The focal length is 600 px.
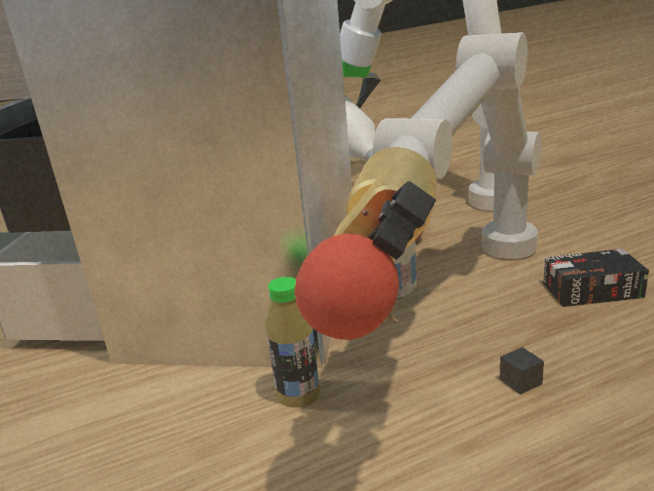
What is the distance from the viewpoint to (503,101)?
733 millimetres

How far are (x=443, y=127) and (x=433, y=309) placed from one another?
0.273 m

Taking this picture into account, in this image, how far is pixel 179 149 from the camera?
601 mm

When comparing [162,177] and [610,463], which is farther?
[162,177]

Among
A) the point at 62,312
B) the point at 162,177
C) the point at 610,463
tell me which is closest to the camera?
the point at 610,463

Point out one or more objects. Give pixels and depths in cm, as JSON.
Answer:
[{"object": "box", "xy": [595, 278], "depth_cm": 75.5}, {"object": "cube", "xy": [521, 370], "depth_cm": 61.9}, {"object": "bottle", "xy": [291, 347], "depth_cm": 60.6}]

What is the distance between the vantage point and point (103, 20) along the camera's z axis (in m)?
0.553

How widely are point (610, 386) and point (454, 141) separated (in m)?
0.909

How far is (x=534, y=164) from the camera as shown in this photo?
842 mm

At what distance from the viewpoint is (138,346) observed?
0.723 m

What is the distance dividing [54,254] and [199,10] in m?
0.510

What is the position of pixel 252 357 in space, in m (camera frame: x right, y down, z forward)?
(-0.089, 0.133, 0.706)

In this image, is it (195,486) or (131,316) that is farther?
(131,316)

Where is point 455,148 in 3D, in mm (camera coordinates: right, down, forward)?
(297, -224, 1402)

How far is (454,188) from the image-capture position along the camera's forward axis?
3.857 ft

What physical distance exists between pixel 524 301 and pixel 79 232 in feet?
1.832

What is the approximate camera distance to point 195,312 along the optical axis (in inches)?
27.10

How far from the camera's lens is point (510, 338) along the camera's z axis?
72.0 cm
